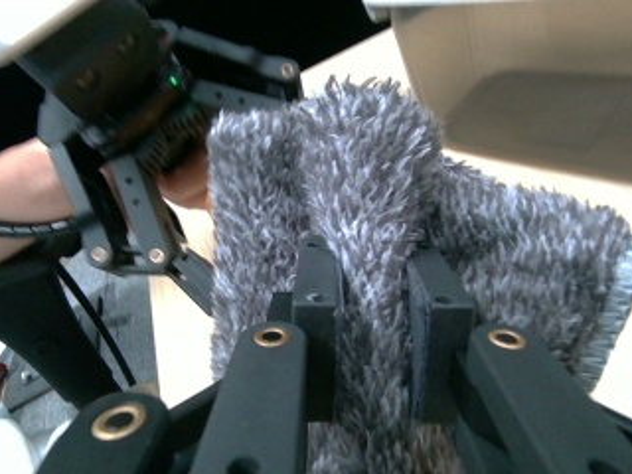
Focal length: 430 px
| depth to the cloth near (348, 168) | 0.09 metres. |
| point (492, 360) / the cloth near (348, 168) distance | 0.05 metres. |
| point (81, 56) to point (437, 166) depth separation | 0.06 metres. |
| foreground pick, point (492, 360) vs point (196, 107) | Point (492, 360). |
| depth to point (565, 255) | 0.09 metres. |
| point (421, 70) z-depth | 0.32 metres. |
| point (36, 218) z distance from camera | 0.32 metres. |
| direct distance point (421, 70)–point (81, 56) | 0.24 metres. |
